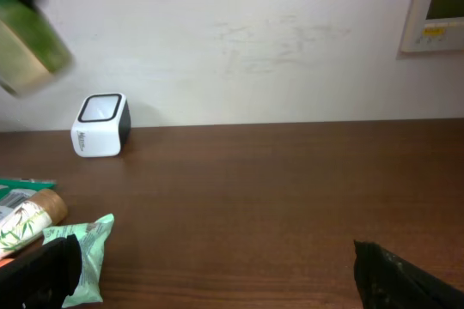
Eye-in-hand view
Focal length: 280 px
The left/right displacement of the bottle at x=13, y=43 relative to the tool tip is 6.1 inches to the left.
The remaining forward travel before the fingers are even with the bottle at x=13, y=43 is 6.3 inches.
